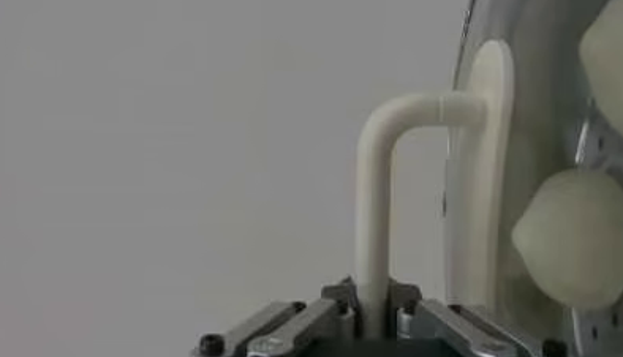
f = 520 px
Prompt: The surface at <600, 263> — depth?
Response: About 0.234 m from the camera.

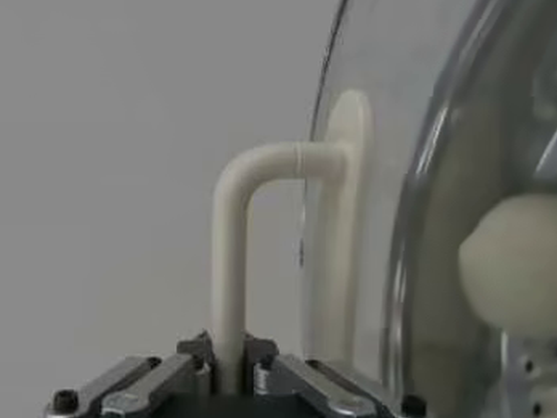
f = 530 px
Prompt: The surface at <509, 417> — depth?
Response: About 0.292 m from the camera.

